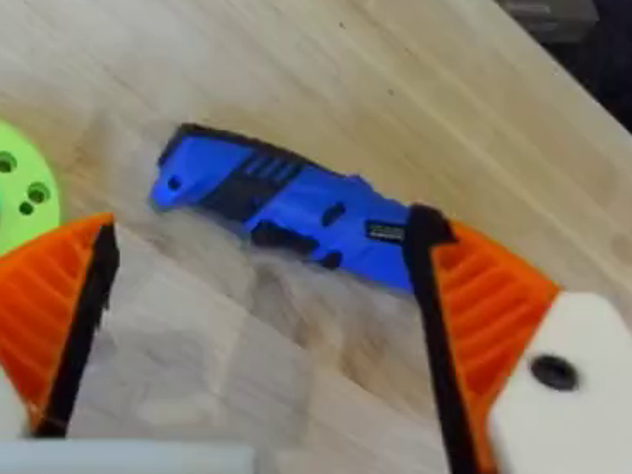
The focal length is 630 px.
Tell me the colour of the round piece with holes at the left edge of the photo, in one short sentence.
The round piece is bright lime green.

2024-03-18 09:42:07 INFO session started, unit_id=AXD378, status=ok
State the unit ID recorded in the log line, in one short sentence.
The unit ID is AXD378.

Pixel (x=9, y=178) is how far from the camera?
Around 25.1 centimeters

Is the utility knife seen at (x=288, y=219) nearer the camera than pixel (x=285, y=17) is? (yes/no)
Yes

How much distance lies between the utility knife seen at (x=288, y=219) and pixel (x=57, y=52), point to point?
Around 13.9 centimeters

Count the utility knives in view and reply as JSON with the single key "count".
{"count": 1}

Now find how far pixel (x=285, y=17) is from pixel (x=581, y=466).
Around 31.7 centimeters

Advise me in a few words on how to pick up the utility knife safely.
Grip the handle, blade retracted.

